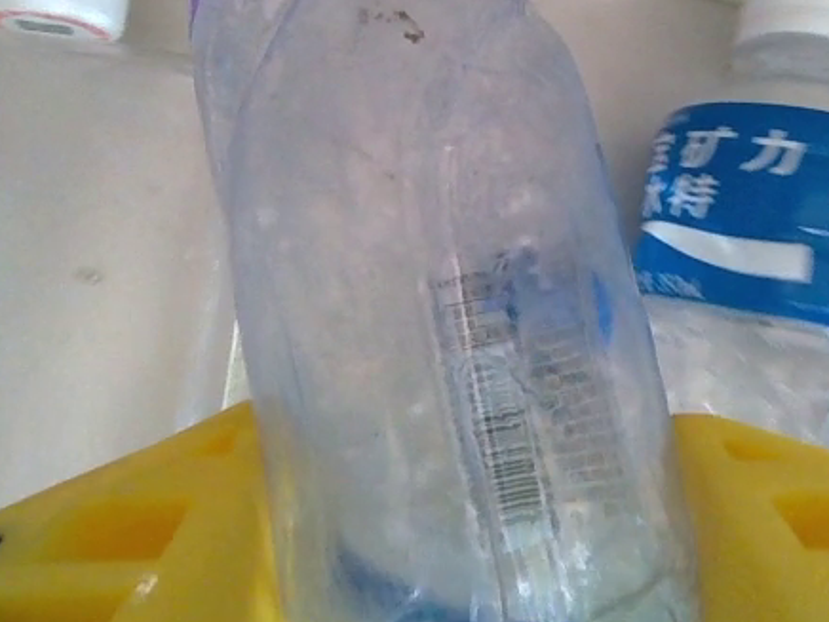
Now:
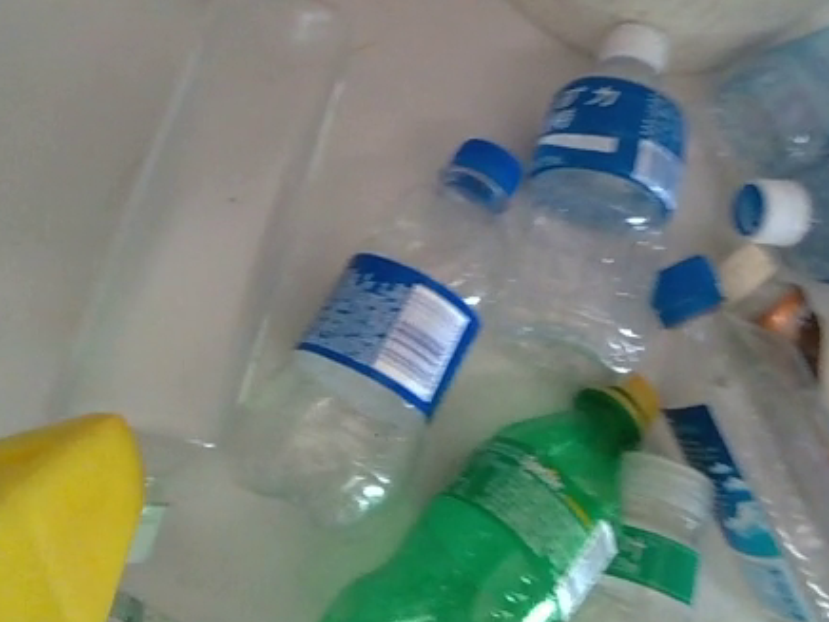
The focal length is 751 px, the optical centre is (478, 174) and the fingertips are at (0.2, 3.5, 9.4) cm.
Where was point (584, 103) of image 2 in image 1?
[735, 167]
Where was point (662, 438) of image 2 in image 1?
out of view
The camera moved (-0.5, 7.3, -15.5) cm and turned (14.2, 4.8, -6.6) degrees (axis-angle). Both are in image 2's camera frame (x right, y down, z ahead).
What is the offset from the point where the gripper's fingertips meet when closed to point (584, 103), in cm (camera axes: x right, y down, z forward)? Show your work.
Same point in image 1: (735, 167)
Lens distortion: small
With the camera's turn undone = (735, 167) rotated by (-14.2, -4.8, 6.6) degrees = (662, 381)
Parallax in y = 381 - 103 = 278 px
Pixels from centre = 381 - 174 = 207 px
Depth = (focal length * move down - pixels from centre * move ahead) / parallax = (751 * 7.3 - 207 * (-15.5)) / 278 = (5482.3 - (-3208.5)) / 278 = 8690.8 / 278 = 31.3 cm
Right of the camera = (x - centre x) * depth / focal length = (584 - 478) * 31.3 / 751 = 4.4 cm
Down from the camera = (y - centre y) * depth / focal length = (103 - 174) * 31.3 / 751 = -3.0 cm
Offset = (right, down, depth) - fingertips = (4.4, -3.0, 31.3) - (0.2, 3.5, 9.4) = (4.2, -6.5, 21.9) cm
Between the fingers? no
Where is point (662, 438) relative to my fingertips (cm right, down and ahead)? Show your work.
Same point in image 1: out of view, so can't triangulate
Estimated depth ~ 30.8 cm
Right of the camera = (x - centre x) * depth / focal length = (662 - 478) * 30.8 / 751 = 7.5 cm
Down from the camera = (y - centre y) * depth / focal length = (438 - 174) * 30.8 / 751 = 10.8 cm
Offset = (right, down, depth) - fingertips = (7.5, 10.8, 30.8) - (0.2, 3.5, 9.4) = (7.3, 7.3, 21.4) cm
Between the fingers? no
